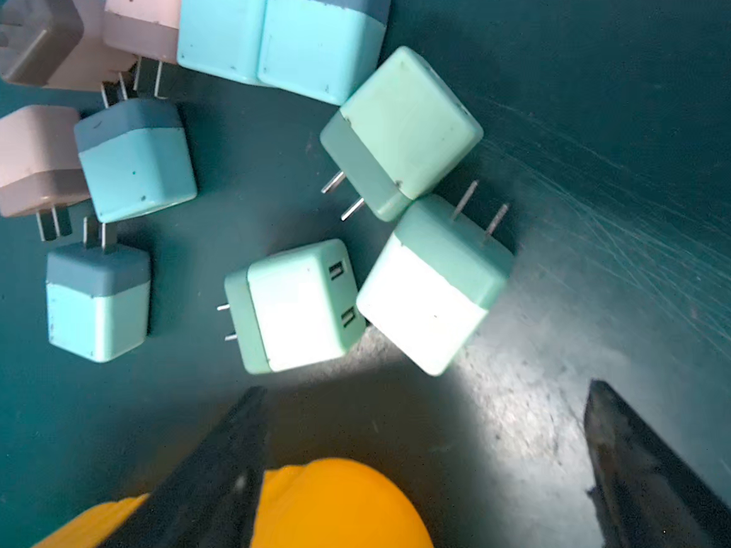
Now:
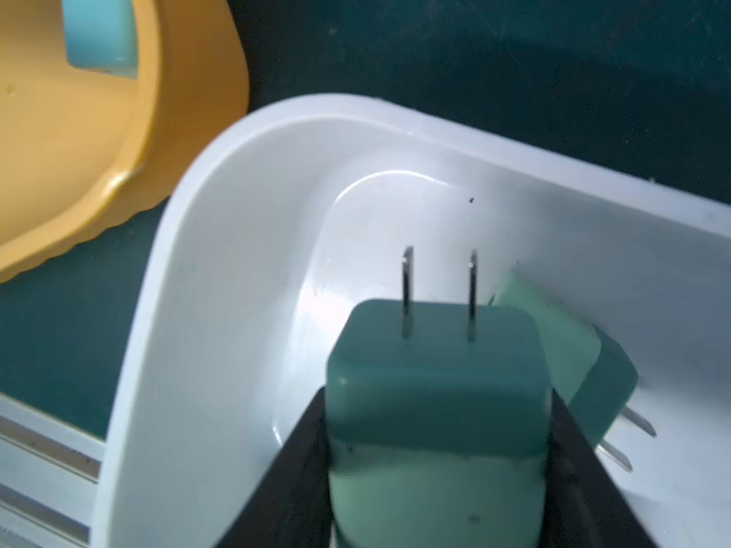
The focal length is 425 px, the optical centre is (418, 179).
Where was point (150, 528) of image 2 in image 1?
out of view
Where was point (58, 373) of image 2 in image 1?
out of view
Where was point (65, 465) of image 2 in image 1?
out of view
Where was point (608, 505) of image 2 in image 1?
on the gripper
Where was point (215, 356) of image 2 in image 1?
out of view
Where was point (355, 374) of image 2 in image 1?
moved
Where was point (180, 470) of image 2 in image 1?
out of view
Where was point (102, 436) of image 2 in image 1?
out of view
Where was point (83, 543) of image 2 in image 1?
out of view
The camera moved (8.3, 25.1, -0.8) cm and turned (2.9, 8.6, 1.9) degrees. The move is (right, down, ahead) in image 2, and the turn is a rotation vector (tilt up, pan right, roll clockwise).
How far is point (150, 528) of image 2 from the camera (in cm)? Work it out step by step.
Same point in image 1: out of view, so can't triangulate
Depth by eye ≈ 11.9 cm
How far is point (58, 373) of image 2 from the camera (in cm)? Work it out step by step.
Same point in image 1: out of view, so can't triangulate
Depth by eye ≈ 19.0 cm
